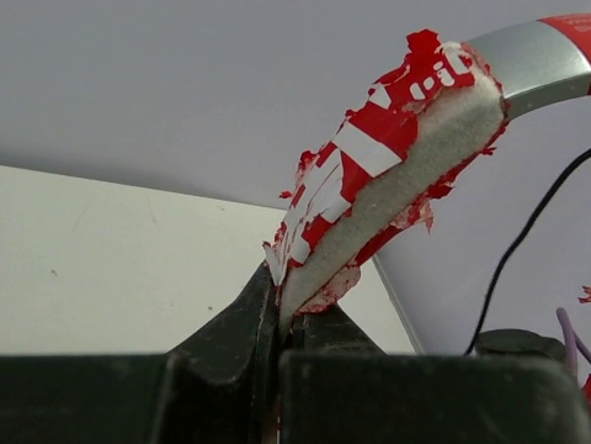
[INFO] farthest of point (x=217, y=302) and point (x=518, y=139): point (x=518, y=139)
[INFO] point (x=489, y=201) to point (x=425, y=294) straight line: 22.0 cm
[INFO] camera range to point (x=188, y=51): 61.2 cm
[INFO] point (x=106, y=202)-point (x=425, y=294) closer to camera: point (x=106, y=202)
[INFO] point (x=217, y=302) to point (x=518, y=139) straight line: 58.4 cm
